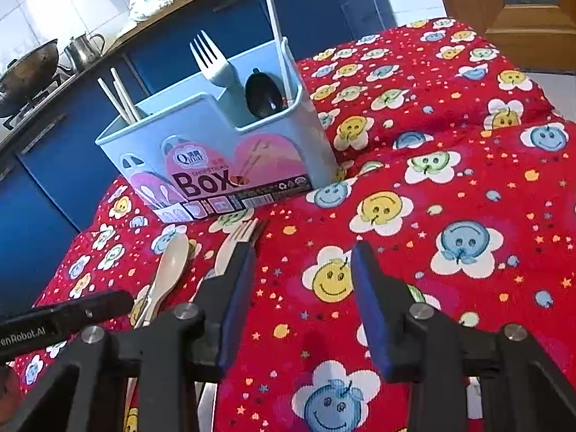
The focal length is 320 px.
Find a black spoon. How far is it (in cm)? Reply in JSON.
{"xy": [263, 98], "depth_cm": 25.6}
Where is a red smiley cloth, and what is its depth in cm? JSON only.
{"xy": [480, 198], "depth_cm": 16.7}
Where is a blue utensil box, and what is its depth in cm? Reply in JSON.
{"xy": [190, 162], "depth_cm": 24.3}
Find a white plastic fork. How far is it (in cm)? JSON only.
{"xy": [219, 72], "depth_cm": 25.6}
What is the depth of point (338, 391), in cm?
11.8
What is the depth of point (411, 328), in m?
0.074
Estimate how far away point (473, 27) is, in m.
1.215
